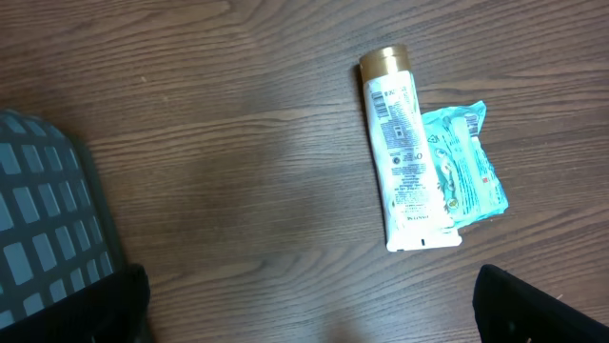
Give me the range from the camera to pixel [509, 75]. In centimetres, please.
Around 34.1 cm.

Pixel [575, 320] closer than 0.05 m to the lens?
Nope

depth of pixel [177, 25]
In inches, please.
It's about 12.9 in away.

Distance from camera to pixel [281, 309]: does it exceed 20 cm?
Yep

